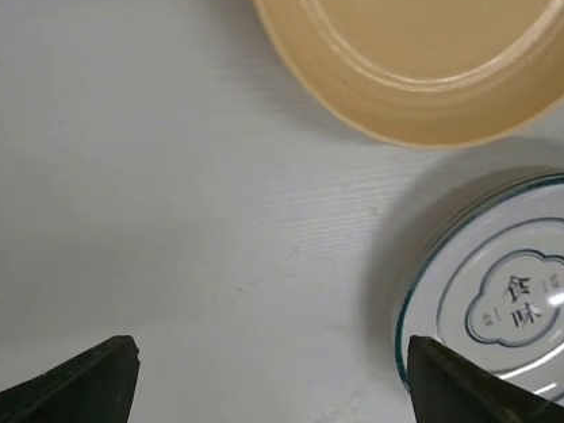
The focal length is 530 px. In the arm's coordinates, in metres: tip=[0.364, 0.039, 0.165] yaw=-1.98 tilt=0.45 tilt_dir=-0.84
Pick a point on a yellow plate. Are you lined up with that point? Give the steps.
Yellow plate: pixel (428, 52)
Going straight down, the gripper lands at: (222, 192)
Gap right in the image ≈ 0.103 m
Gap up in the image ≈ 0.066 m
Image right, in the arm's axes = (cos(yaw), sin(yaw)) = (cos(-1.98), sin(-1.98)) = (-0.398, -0.917)
Image up, in the arm's axes = (-sin(yaw), cos(yaw)) = (0.917, -0.398)
Move = gap right × image right + gap up × image up = 0.103 × (-0.398, -0.917) + 0.066 × (0.917, -0.398) = (0.020, -0.121) m
Target = tip + move = (0.364, 0.039) + (0.020, -0.121) = (0.384, -0.082) m
Distance to move = √(0.020² + (-0.121)²) = 0.123 m
Lined up (within 0.02 m)? 0.123 ≥ 0.02, so no
